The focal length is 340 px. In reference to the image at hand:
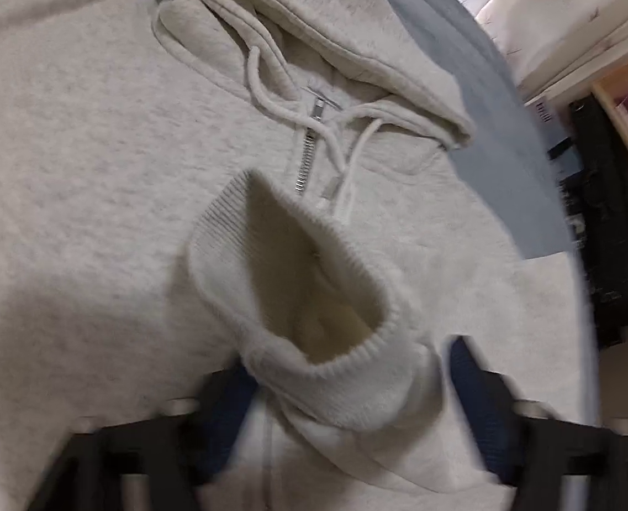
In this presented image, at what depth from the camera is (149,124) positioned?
0.141 metres

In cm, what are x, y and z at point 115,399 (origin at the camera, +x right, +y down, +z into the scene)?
(-7.3, 5.1, 10.0)

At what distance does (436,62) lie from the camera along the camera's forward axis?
401 mm

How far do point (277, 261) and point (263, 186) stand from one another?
0.025 meters

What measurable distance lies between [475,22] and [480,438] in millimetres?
1087

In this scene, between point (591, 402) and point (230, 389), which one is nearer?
point (230, 389)

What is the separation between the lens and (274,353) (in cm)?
8.2

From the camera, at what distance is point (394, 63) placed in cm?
22.3

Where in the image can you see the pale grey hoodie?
[49,156]

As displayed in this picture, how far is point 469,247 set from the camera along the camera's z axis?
0.262 m

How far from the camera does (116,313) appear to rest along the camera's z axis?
0.111 m

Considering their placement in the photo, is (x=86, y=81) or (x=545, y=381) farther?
(x=545, y=381)

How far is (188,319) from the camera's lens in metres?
0.127

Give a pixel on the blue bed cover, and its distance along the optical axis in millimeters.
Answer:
(470, 63), 502 millimeters

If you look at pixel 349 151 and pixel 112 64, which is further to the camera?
pixel 349 151

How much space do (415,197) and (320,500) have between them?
205mm

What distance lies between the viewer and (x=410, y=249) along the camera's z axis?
0.217m

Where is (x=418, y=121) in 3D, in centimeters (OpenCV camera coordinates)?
(7.9, -10.5, 24.2)

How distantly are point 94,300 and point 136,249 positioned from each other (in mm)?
27
